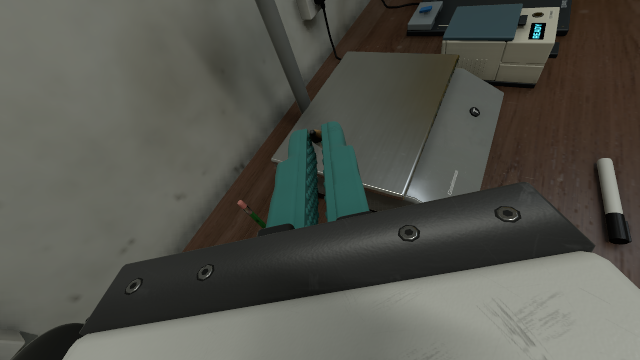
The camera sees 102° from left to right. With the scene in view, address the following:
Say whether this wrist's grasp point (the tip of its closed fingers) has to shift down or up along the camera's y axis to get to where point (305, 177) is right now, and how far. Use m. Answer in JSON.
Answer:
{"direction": "down", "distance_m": 0.021}

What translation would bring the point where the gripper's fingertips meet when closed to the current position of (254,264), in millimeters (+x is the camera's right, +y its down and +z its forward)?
(-15, 43, -87)

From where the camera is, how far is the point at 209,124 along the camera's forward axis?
52.1 centimetres

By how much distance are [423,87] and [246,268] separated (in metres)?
0.469

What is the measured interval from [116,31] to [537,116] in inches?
27.28

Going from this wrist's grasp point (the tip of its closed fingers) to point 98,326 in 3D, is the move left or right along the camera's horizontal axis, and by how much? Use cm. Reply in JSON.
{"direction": "left", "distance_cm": 5.1}

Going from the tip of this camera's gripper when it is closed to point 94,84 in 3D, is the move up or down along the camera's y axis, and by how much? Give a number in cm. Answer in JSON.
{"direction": "up", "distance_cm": 10.6}

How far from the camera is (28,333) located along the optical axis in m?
0.360

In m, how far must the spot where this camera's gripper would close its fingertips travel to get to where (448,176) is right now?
0.301

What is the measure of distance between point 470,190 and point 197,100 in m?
0.486

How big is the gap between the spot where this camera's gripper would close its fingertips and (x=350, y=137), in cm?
28.4

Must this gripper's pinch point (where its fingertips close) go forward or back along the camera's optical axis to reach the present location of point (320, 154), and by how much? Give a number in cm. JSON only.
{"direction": "forward", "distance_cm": 27.2}

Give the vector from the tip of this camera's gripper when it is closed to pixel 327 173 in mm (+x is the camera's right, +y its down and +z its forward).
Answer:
(4, 20, -44)

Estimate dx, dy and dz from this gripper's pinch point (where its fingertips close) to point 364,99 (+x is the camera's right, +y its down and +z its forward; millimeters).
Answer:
(81, -122, 321)

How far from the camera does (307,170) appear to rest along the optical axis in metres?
0.116

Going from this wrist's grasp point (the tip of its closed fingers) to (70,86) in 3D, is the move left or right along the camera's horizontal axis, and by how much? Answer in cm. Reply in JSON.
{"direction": "left", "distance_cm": 31.6}

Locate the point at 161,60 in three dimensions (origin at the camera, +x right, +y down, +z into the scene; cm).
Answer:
(-25.1, -18.9, 41.7)

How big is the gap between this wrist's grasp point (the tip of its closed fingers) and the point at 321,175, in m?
0.252

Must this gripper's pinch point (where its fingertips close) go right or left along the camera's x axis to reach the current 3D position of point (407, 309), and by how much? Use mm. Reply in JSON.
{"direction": "right", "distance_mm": 16}

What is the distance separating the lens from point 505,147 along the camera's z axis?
0.462 meters
